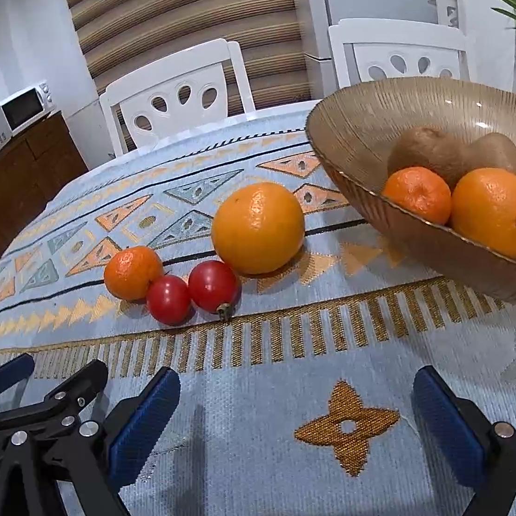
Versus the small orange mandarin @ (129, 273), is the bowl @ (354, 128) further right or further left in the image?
Right
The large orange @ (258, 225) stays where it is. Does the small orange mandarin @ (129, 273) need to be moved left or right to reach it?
Right
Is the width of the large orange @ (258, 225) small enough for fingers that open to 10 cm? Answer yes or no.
Yes
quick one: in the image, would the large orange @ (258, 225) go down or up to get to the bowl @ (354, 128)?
Up
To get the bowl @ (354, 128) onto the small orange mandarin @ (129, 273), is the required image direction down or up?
Down
